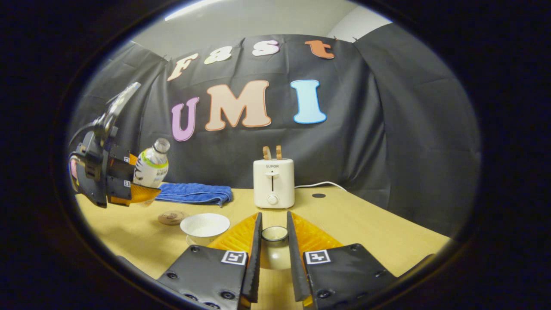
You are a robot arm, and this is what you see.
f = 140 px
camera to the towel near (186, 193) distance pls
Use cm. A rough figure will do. The depth is 43 cm.
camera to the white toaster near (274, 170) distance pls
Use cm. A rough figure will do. The depth is 40 cm.
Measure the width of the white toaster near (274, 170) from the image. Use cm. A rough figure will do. It's about 13 cm across.
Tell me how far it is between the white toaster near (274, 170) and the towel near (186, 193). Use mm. 356 mm or so.
